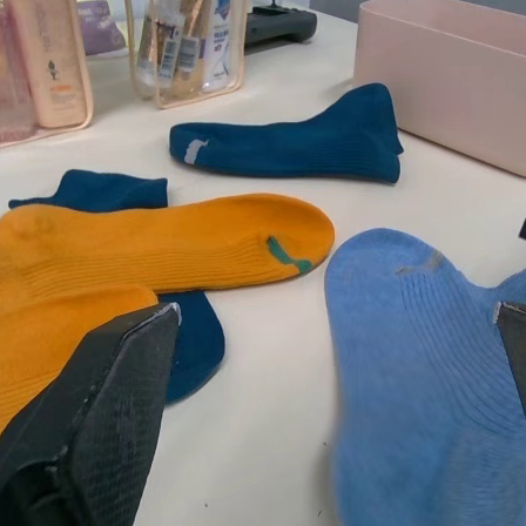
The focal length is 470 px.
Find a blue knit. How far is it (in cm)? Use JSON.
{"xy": [350, 140], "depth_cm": 38.0}
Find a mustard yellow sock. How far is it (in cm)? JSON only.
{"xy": [42, 251], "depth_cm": 27.1}
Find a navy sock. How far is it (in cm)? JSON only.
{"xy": [83, 190], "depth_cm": 31.5}
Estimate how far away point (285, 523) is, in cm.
18.0
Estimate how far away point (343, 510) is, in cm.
17.8
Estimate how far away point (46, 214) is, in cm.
28.0
